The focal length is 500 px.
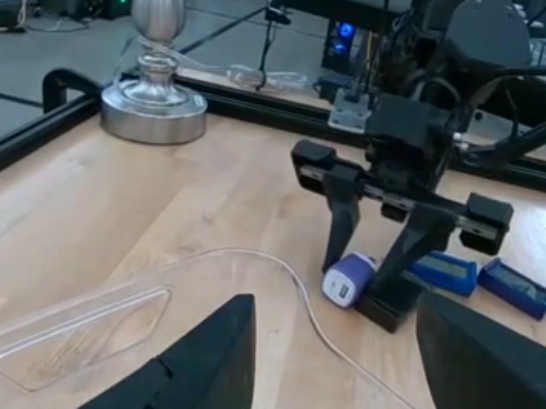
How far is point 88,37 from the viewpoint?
3.958 m

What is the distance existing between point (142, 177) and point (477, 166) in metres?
0.440

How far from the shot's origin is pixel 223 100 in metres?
0.689

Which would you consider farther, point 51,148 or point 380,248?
point 51,148

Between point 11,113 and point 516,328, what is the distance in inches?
106.06

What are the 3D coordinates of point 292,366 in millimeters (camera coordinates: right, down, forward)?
(13, 106, 320)

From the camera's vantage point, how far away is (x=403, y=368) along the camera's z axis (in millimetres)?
333

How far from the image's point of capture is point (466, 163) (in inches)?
25.86

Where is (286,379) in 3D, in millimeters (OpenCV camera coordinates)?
(9, 110, 310)

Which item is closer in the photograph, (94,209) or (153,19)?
(94,209)

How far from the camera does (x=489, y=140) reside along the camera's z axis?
2.455 feet

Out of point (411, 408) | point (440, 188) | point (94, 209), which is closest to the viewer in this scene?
point (411, 408)

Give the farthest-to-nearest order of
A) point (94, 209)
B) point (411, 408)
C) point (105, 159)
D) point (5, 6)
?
point (5, 6) > point (105, 159) > point (94, 209) > point (411, 408)

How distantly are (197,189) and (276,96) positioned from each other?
0.326 metres

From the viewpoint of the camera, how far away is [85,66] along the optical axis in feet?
11.030

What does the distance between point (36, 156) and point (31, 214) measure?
0.367 feet

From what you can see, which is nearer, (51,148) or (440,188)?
(51,148)

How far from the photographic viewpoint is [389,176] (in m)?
0.392

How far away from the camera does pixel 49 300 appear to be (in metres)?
0.337

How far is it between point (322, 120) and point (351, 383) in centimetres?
43.6

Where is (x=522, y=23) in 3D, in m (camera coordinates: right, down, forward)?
(0.183, -0.133, 0.364)

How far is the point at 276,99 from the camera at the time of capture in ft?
2.408
